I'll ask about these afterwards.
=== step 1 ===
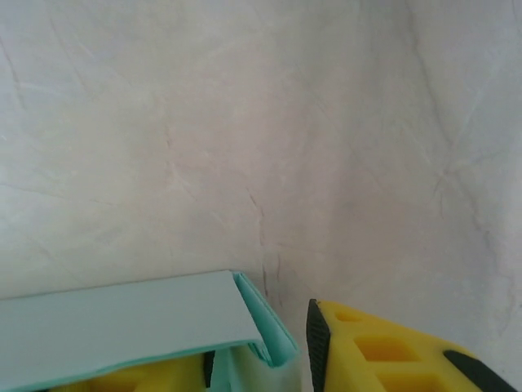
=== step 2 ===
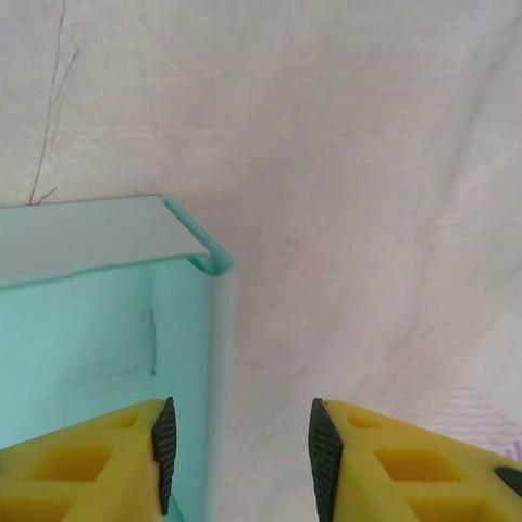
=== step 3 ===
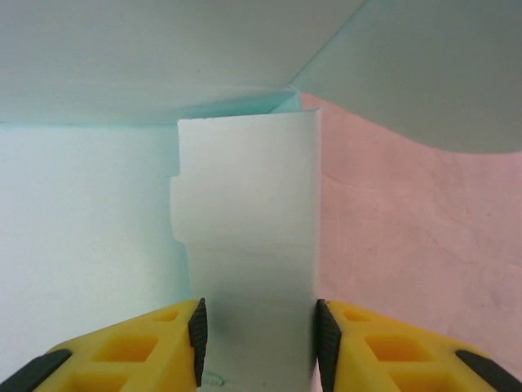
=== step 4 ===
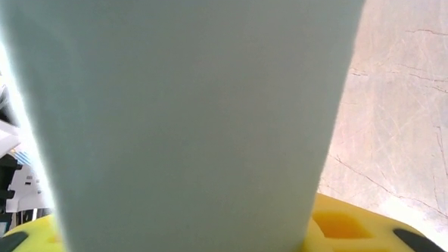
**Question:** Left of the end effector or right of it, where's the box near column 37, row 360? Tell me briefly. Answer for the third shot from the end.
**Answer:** Left, as far as I can tell.

